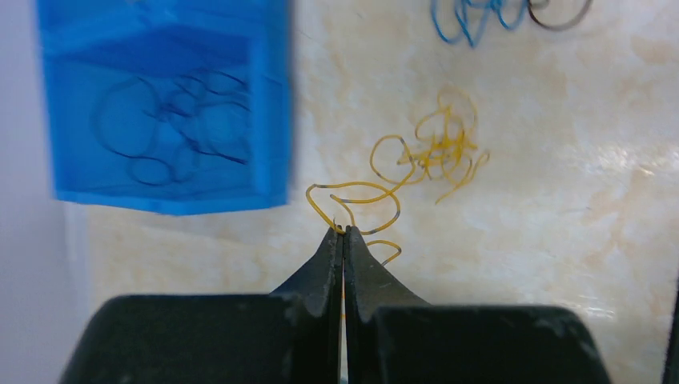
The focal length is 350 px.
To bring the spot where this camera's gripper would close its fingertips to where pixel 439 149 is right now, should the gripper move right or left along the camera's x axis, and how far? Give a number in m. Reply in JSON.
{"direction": "right", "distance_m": 0.075}

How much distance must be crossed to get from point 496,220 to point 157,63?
35.0 cm

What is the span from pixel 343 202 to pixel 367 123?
7.4 centimetres

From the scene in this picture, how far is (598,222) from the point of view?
0.230m

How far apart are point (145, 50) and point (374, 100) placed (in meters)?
0.210

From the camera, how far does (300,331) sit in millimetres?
40

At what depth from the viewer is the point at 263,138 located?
28.9 cm

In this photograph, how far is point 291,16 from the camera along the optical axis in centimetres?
32.6

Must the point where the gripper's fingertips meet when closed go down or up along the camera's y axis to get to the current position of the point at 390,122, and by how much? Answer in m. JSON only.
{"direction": "up", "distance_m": 0.078}

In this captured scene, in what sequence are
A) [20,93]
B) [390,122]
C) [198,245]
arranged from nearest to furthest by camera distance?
[390,122] → [198,245] → [20,93]

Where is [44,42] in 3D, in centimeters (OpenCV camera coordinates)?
(-28.8, -14.3, 32.8)

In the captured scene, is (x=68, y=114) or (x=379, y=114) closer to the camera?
(x=379, y=114)

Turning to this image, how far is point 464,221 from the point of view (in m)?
0.272

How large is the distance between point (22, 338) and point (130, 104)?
416 mm

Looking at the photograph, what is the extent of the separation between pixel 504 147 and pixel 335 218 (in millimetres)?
157

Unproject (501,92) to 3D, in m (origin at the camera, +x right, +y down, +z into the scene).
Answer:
(0.114, -0.072, 0.249)

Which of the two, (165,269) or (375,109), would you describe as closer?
(375,109)

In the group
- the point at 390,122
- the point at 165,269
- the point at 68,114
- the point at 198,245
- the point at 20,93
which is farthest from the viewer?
the point at 20,93

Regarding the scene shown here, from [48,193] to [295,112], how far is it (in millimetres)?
464

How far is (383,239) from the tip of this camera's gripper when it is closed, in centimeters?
16.1

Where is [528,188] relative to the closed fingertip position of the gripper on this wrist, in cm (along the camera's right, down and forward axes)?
(13.2, -2.2, 9.9)

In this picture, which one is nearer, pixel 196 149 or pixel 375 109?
pixel 375 109

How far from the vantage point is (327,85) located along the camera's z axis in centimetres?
31.5

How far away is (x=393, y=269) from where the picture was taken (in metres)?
0.304

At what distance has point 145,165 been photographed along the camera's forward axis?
1.356ft

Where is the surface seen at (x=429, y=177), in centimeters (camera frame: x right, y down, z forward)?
(6.8, -1.2, 28.1)

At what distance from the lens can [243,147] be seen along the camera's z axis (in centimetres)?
36.7
